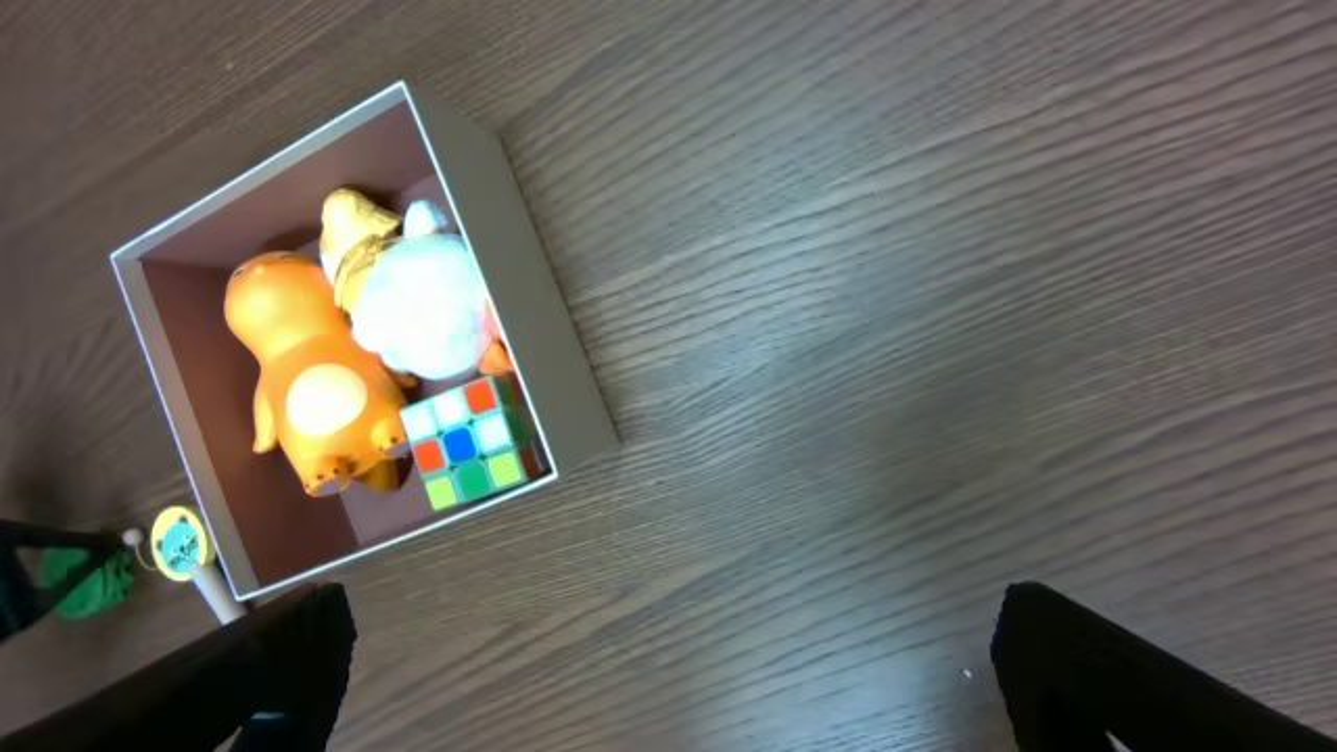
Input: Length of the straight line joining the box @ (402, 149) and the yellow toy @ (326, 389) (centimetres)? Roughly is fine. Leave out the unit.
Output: 13
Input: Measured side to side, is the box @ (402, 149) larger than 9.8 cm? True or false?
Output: true
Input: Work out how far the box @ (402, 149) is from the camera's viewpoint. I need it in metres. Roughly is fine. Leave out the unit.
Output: 0.36
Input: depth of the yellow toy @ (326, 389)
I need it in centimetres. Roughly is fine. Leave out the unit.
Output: 36
